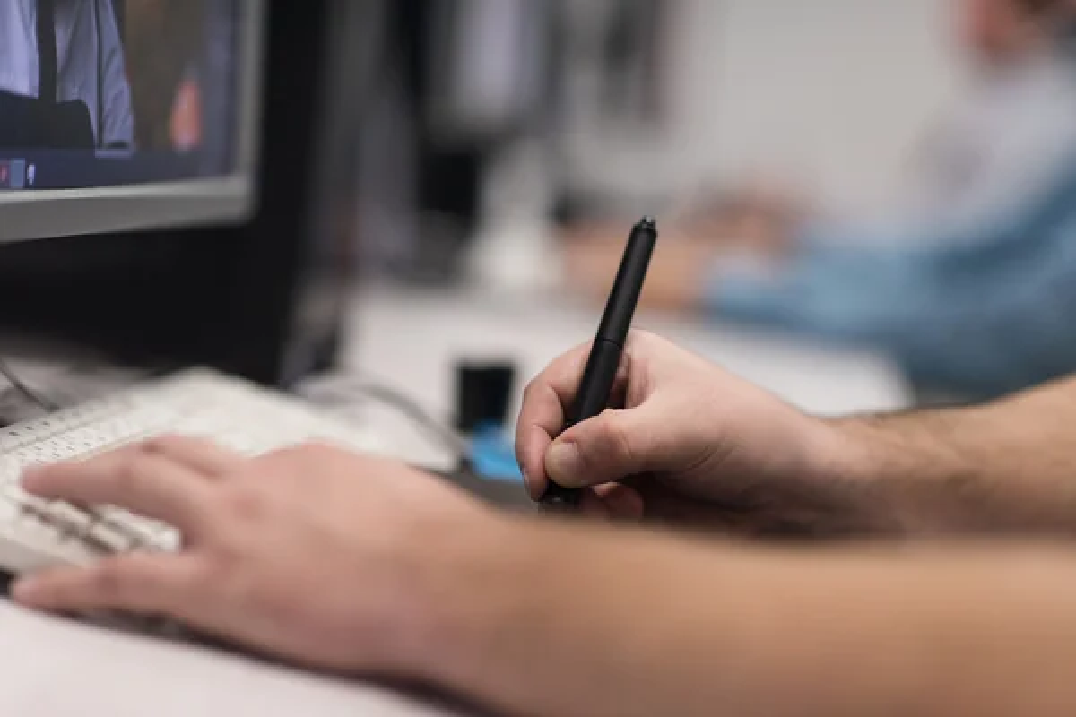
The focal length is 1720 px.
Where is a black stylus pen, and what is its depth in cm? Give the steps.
Location: (610, 343)
Edge pixels: (556, 508), (650, 217)
Span in the image = sqrt((650 - 556)**2 + (508 - 217)**2) = 306 px
True span ~ 13.5 cm
Distance from the camera = focal length * true span / span in the image = 1720 * 13.5 / 306 = 75.9 cm
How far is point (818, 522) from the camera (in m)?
0.746
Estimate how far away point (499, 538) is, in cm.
55.7
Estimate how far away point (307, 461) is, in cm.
60.1
